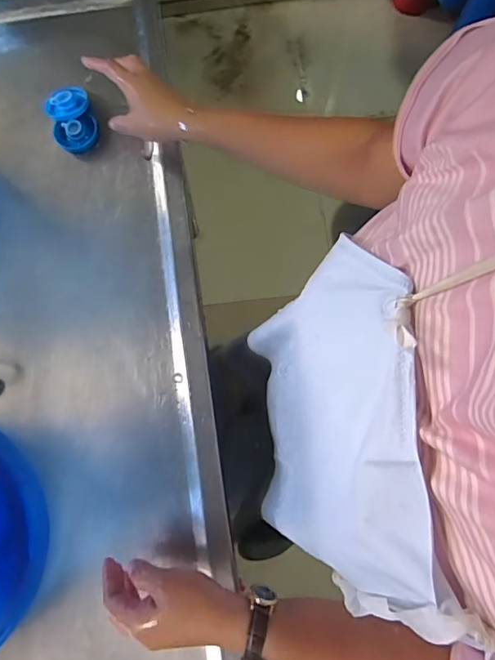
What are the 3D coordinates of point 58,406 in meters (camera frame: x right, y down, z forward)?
(-0.222, 0.085, 0.534)

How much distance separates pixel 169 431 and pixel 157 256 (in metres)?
0.21

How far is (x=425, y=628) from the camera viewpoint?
23.8 cm

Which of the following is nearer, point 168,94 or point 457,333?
point 457,333

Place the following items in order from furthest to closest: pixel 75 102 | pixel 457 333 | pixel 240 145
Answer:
pixel 75 102
pixel 240 145
pixel 457 333

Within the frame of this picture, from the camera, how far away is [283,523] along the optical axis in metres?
0.42

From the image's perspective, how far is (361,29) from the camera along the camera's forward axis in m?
1.61

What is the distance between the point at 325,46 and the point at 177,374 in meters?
1.59

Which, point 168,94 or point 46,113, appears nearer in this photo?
point 168,94

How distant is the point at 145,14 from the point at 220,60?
1043 millimetres

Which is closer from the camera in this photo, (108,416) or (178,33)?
(108,416)

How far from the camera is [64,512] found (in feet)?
1.63

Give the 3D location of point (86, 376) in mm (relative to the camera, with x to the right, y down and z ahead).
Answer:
(-193, 52, 541)

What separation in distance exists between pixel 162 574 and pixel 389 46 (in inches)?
72.17

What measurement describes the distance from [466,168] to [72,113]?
51.0 centimetres

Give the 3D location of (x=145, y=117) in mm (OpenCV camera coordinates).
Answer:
(-118, -248, 508)

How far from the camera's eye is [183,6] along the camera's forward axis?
1.52 m

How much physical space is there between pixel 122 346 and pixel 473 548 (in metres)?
0.42

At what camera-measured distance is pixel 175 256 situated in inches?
21.84

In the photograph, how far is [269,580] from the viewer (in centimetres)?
122.1

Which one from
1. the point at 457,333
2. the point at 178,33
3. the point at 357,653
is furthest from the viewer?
the point at 178,33

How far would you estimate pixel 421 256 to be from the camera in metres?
0.26

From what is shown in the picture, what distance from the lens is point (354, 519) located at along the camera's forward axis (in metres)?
0.27
